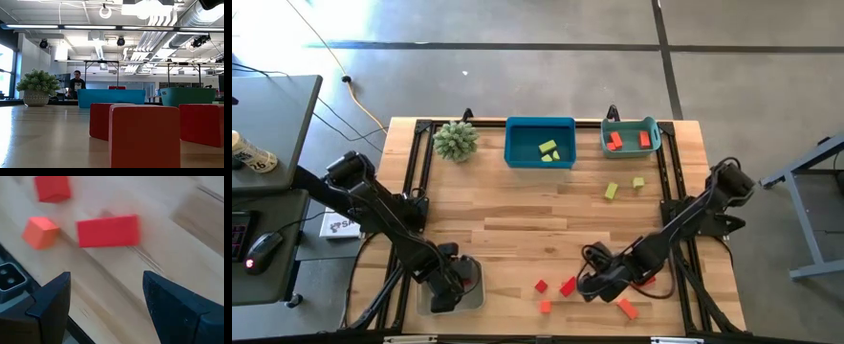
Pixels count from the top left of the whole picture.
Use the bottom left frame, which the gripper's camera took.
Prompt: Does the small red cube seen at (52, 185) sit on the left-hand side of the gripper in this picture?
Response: yes

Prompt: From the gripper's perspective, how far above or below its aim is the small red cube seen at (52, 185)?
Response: up by 4.8 cm

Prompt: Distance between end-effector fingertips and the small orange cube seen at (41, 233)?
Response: 13.6 cm

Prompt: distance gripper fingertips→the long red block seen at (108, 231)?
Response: 8.0 cm

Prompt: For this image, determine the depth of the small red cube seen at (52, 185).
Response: 19.9 cm

